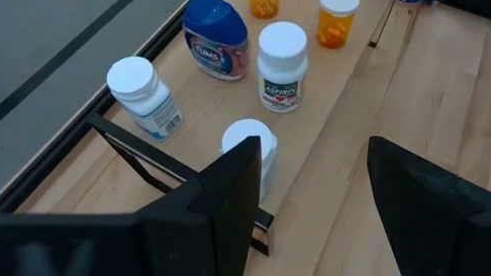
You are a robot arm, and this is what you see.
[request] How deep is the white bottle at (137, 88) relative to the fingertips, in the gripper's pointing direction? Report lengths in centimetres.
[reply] 16.2
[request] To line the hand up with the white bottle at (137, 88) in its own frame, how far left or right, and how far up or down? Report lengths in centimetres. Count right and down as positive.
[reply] -13.7, 3.1
